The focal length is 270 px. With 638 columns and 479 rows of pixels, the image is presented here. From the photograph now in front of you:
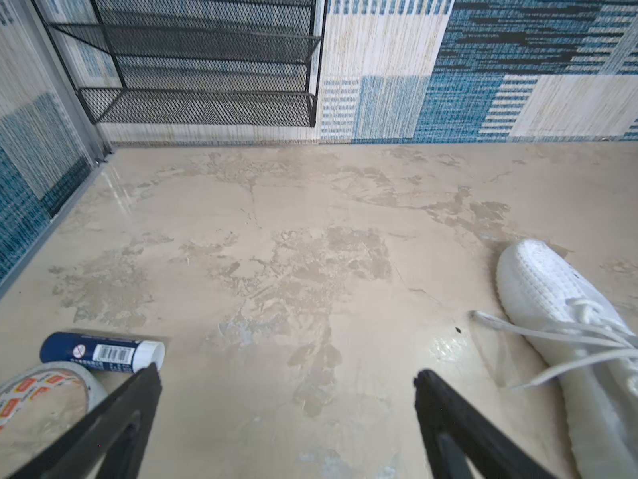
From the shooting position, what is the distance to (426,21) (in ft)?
1.511

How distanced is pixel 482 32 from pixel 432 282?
43.9 cm

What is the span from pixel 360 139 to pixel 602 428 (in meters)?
0.490

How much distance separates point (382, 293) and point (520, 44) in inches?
20.32

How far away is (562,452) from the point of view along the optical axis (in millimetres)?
226

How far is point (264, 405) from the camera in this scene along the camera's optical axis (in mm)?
215

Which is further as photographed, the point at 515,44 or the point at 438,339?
the point at 515,44

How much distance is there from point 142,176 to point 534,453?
536 millimetres

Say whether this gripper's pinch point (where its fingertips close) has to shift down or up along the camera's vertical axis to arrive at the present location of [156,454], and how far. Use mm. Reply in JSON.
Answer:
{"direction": "down", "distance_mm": 97}

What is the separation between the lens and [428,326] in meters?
0.281

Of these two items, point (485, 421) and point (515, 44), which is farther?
point (515, 44)

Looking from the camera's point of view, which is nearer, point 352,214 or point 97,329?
point 97,329

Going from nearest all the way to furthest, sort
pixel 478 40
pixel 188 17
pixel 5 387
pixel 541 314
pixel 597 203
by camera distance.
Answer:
pixel 5 387, pixel 541 314, pixel 188 17, pixel 597 203, pixel 478 40

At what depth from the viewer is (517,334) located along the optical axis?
0.289m

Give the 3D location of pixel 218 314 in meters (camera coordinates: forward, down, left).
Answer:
(0.261, 0.070, 0.103)

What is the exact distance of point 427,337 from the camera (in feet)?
0.897

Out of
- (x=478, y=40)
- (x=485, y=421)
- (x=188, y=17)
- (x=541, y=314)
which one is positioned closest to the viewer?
(x=485, y=421)

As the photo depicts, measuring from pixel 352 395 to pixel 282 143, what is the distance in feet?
1.438

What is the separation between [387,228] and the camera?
374 millimetres

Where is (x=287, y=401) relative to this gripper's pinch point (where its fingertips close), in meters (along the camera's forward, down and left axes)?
(0.124, 0.075, 0.014)

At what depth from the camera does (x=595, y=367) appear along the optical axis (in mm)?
231

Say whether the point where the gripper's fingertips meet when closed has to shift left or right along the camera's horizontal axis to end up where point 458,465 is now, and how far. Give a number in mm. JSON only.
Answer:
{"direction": "right", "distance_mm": 53}

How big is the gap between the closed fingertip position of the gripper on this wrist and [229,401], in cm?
15.2

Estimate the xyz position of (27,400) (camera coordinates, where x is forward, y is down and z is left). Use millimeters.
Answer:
(187, 121, 231)

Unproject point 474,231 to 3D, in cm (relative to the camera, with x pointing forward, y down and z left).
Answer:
(38.8, -1.1, -20.4)

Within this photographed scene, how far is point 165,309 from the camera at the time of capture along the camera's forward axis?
10.13 inches

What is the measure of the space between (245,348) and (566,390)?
26.8 cm
